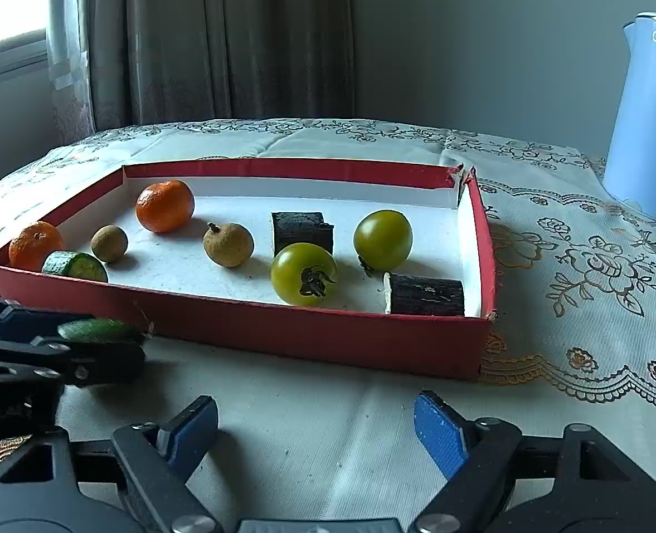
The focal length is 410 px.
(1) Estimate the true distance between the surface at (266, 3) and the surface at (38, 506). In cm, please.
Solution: Roughly 122.1 cm in a straight line.
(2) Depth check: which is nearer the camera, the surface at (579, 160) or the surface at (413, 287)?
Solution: The surface at (413, 287), by the look of it.
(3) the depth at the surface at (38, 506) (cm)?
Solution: The depth is 4.9 cm.
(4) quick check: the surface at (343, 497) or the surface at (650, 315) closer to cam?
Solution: Should be the surface at (343, 497).
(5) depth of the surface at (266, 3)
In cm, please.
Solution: 98.5 cm, roughly.
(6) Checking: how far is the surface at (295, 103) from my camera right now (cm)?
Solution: 123.3 cm from the camera.
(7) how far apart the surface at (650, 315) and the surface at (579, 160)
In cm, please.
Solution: Best guess: 36.7 cm.
